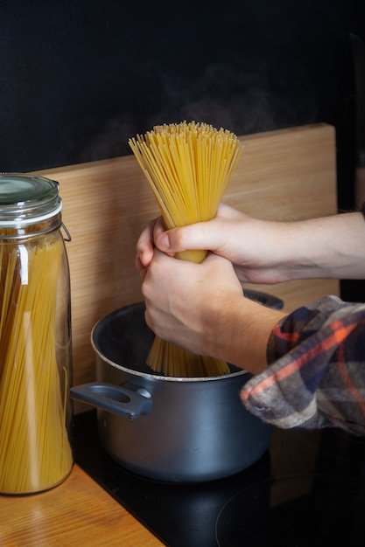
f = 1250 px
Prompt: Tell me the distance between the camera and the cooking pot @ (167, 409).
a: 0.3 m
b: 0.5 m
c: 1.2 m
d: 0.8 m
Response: c

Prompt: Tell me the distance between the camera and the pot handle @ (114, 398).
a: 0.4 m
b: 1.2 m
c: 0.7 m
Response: b

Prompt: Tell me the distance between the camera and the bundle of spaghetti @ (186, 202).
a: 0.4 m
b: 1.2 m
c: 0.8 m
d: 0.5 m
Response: b

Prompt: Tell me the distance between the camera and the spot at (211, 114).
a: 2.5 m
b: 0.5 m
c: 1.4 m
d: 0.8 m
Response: c

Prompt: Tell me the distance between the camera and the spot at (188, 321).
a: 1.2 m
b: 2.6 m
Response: a

